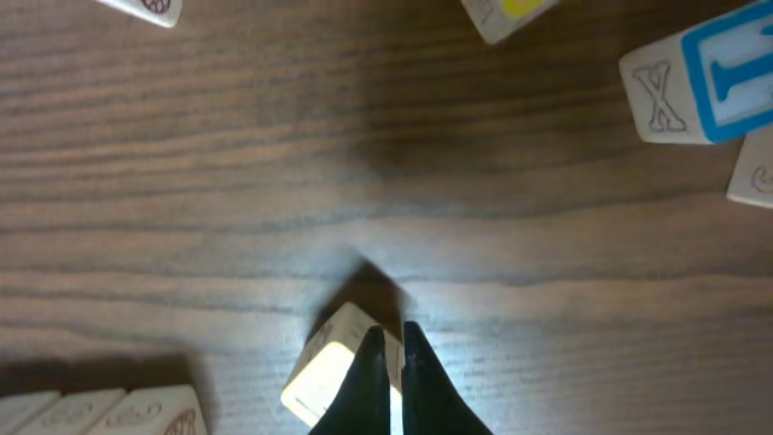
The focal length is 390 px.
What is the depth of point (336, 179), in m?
0.142
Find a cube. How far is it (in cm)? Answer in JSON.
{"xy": [22, 406], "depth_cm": 16.1}
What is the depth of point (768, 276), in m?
0.138
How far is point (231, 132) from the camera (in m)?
0.141
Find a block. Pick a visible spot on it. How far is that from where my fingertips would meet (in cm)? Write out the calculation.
Where the fingertips would meet: pixel (381, 359), depth ≈ 9.5 cm
Block: pixel (698, 74), depth ≈ 9.9 cm
Forward = object depth - fingertip depth = 9.9 - 9.5 = 0.4 cm
Right of the fingertips ≈ 8.1 cm
Down from the fingertips ≈ -7.1 cm
Straight-line distance = √(forward² + right² + down²) = √(0.4² + 8.1² + (-7.1)²) = 10.8 cm
